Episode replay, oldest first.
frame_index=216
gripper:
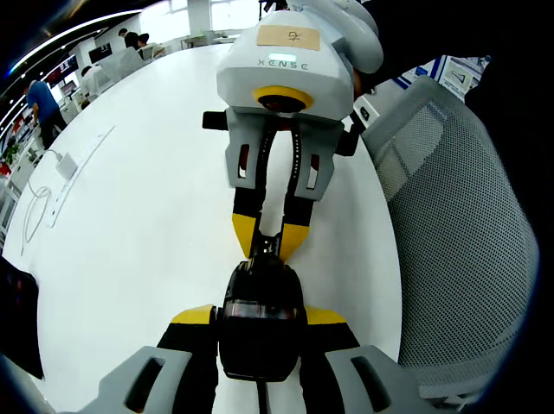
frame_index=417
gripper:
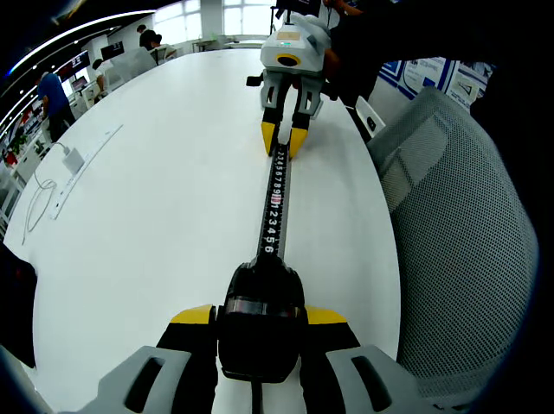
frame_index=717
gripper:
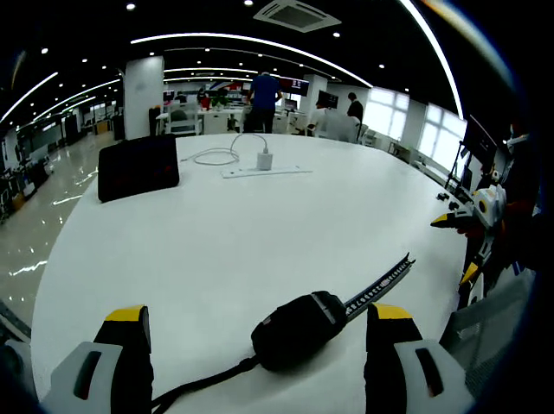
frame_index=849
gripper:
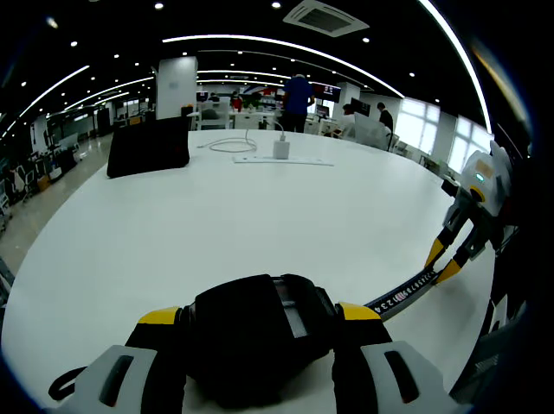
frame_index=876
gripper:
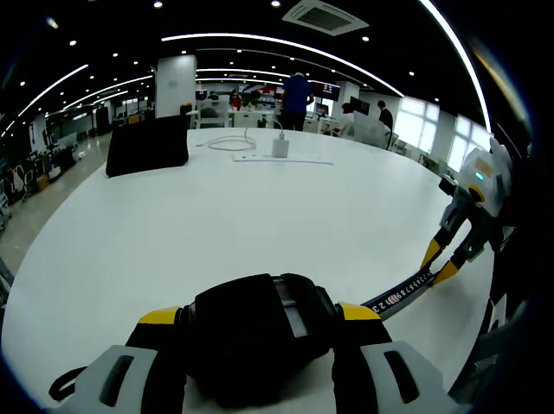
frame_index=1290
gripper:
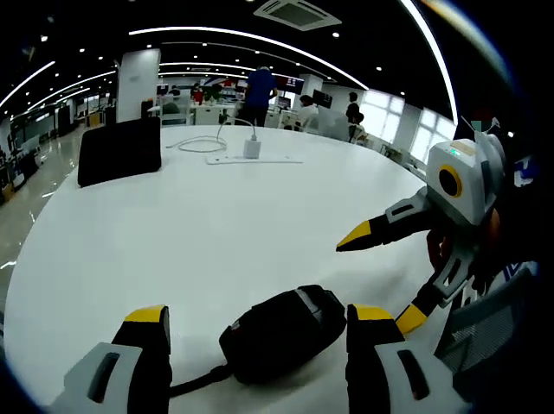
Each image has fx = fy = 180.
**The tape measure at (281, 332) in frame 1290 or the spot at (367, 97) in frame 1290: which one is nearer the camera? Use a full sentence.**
Comparing how far the tape measure at (281, 332) in frame 1290 and the spot at (367, 97) in frame 1290 are from the camera, the nearer is the tape measure at (281, 332) in frame 1290.

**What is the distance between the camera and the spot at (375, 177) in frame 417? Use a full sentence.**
Seen from the camera, the spot at (375, 177) in frame 417 lies at a depth of 25.7 cm.

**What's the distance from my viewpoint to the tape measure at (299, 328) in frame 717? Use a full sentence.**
In camera coordinates, the tape measure at (299, 328) in frame 717 has a depth of 11.4 cm.

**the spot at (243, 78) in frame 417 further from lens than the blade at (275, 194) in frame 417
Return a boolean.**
true

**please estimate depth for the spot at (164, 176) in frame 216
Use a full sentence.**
The depth of the spot at (164, 176) in frame 216 is 22.7 cm.

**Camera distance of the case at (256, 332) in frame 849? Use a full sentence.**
Along the camera's viewing axis, the case at (256, 332) in frame 849 is 5.6 cm out.

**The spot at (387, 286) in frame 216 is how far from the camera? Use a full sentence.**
Along the camera's viewing axis, the spot at (387, 286) in frame 216 is 16.8 cm out.

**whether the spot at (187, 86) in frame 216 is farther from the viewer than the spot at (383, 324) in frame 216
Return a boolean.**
true

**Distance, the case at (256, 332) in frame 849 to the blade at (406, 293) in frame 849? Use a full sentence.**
A string stretched from the case at (256, 332) in frame 849 to the blade at (406, 293) in frame 849 would measure 18.9 cm.

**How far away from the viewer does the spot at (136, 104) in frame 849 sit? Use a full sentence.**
The camera sees the spot at (136, 104) in frame 849 at a depth of 384.0 cm.

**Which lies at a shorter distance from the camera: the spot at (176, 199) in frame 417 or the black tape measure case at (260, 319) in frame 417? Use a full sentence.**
Of the spot at (176, 199) in frame 417 and the black tape measure case at (260, 319) in frame 417, the one in front from the camera's view is the black tape measure case at (260, 319) in frame 417.

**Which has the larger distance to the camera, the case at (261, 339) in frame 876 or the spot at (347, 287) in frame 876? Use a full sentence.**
Of the case at (261, 339) in frame 876 and the spot at (347, 287) in frame 876, the one sitting further away is the spot at (347, 287) in frame 876.

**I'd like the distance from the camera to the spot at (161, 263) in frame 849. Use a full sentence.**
The spot at (161, 263) in frame 849 is at a depth of 17.2 cm.

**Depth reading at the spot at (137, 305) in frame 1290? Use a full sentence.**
The scene depth at the spot at (137, 305) in frame 1290 is 13.7 cm.

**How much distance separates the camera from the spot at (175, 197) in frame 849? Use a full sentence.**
The spot at (175, 197) in frame 849 has a depth from the camera of 28.4 cm.

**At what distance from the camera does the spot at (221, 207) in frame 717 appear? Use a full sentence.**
The spot at (221, 207) in frame 717 appears at a camera distance of 36.6 cm.

